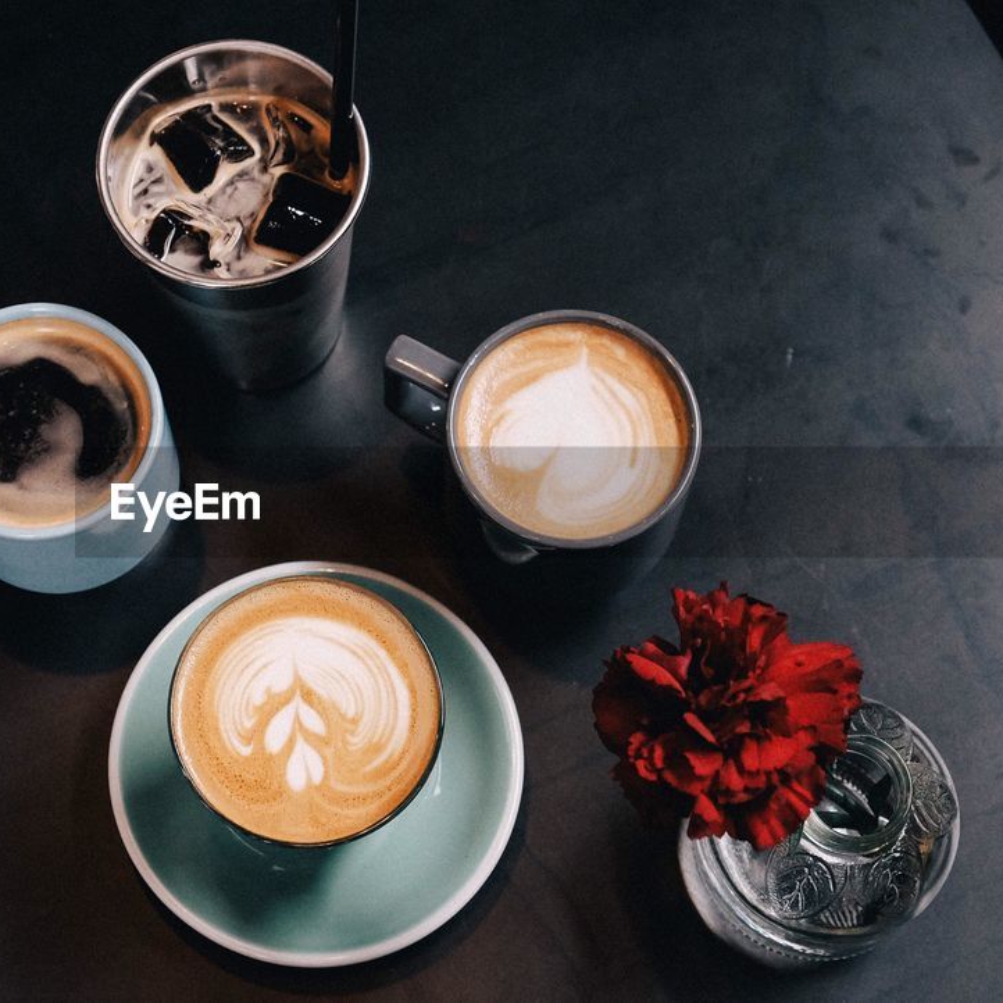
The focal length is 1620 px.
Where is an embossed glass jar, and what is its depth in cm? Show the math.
Position in the image: (838, 855)
Opposite edges: (724, 939), (945, 768)
Apparent size = √((945 - 724)² + (939 - 768)²) = 279 px
True size ≈ 9.1 cm
Depth = focal length × true size / apparent size = 1620 × 9.1 / 279 = 52.8 cm
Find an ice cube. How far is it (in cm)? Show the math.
Position in the image: (200, 145)
Opposite edges: (150, 135), (253, 156)
Apparent size = √((253 - 150)² + (156 - 135)²) = 105 px
True size ≈ 3.7 cm
Depth = focal length × true size / apparent size = 1620 × 3.7 / 105 = 57.1 cm
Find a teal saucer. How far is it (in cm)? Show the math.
Position in the image: (335, 877)
Opposite edges: (121, 838), (520, 778)
Apparent size = √((520 - 121)² + (838 - 778)²) = 403 px
True size ≈ 13.7 cm
Depth = focal length × true size / apparent size = 1620 × 13.7 / 403 = 55.1 cm
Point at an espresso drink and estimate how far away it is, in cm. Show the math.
Position in the image: (304, 710)
Opposite edges: (170, 703), (441, 717)
Apparent size = √((441 - 170)² + (717 - 703)²) = 271 px
True size ≈ 8.9 cm
Depth = focal length × true size / apparent size = 1620 × 8.9 / 271 = 53.2 cm
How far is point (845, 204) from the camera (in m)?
0.63
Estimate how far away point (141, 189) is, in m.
0.57
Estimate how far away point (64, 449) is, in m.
0.56
